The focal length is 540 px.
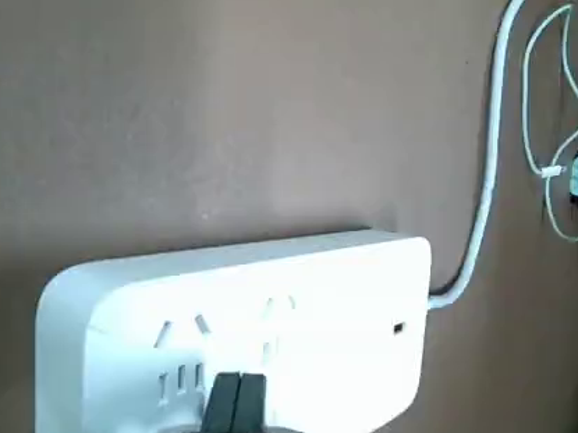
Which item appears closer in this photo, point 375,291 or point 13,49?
point 13,49

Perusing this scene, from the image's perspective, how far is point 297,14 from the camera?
21.3 centimetres

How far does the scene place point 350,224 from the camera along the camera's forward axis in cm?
25.9

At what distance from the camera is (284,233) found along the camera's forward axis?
0.222 meters

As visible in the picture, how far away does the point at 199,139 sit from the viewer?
0.595 feet

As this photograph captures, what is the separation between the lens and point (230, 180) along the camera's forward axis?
195 millimetres

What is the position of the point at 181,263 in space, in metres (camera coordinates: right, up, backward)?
(-0.032, -0.014, -0.162)

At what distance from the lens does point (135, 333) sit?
140 mm

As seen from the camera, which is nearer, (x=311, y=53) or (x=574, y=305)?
(x=311, y=53)

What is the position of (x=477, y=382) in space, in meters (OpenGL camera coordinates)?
(0.149, -0.131, -0.428)

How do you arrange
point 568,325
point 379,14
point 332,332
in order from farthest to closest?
1. point 568,325
2. point 379,14
3. point 332,332

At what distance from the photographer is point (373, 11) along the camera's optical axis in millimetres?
254

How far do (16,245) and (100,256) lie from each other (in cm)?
2.6

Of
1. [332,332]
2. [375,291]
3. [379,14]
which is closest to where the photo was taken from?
[332,332]

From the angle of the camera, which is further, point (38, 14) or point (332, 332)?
point (332, 332)

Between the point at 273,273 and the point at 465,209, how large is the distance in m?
0.224

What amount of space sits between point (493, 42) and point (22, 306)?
34.0 centimetres

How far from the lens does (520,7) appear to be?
39.9cm

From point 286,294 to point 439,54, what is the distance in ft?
0.632

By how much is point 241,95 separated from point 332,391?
0.118 metres

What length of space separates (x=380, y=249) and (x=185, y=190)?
91 mm

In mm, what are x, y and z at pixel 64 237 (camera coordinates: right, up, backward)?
(-62, -6, -148)

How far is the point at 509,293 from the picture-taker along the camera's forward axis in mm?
463
